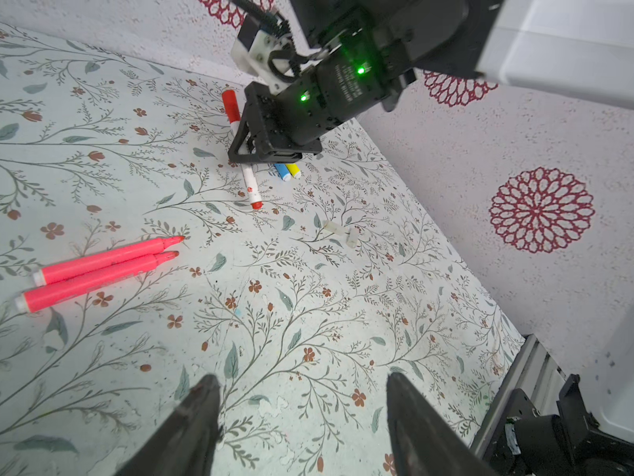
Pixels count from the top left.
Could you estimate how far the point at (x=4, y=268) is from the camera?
20.5 cm
